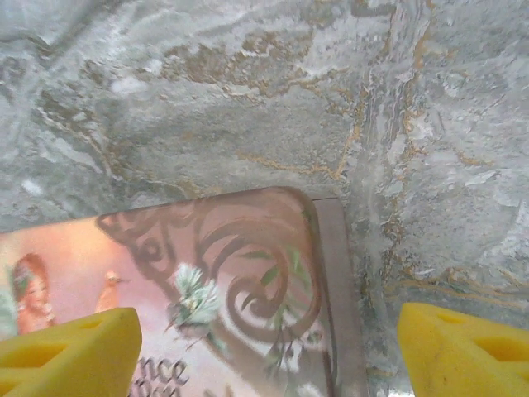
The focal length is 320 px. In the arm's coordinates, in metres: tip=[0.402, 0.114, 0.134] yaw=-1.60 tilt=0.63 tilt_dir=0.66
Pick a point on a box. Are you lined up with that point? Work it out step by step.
Box: at (232, 274)
Going straight down, the gripper lands at: (303, 294)
Offset right in the picture ≈ -0.030 m
Offset up in the picture ≈ 0.006 m
Picture right, in the arm's axes = (cos(yaw), sin(yaw)) = (cos(-1.60), sin(-1.60)) = (-0.029, -1.000)
Picture up, in the arm's axes = (-sin(yaw), cos(yaw)) = (1.000, -0.029)
Move = offset right · picture right + offset up · picture up = -0.030 · (-0.029, -1.000) + 0.006 · (1.000, -0.029) = (0.007, 0.030) m
Goal = tip + move = (0.402, 0.114) + (0.007, 0.030) = (0.409, 0.144) m
Distance to move = √(0.007² + 0.030²) = 0.031 m
Lined up (within 0.02 m)? 0.031 ≥ 0.02, so no
